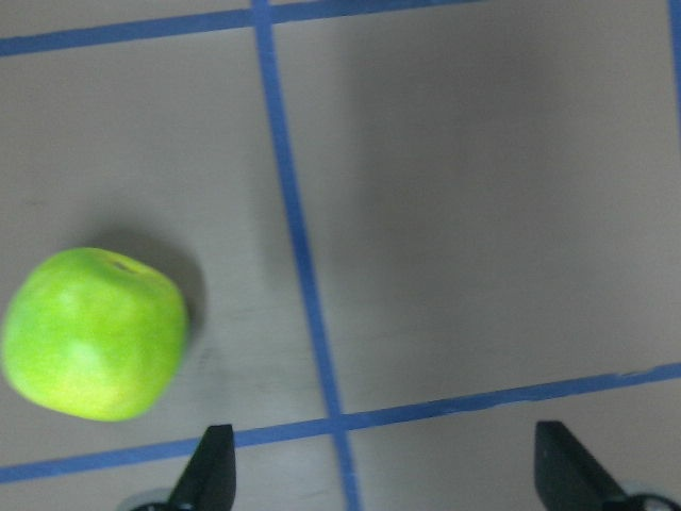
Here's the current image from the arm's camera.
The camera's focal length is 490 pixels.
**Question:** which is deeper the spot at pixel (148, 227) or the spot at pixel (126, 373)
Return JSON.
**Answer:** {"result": "spot at pixel (148, 227)"}

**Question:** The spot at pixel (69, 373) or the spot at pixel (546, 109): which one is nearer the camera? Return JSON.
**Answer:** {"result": "spot at pixel (69, 373)"}

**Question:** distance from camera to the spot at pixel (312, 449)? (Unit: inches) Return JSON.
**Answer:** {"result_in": 11.8}

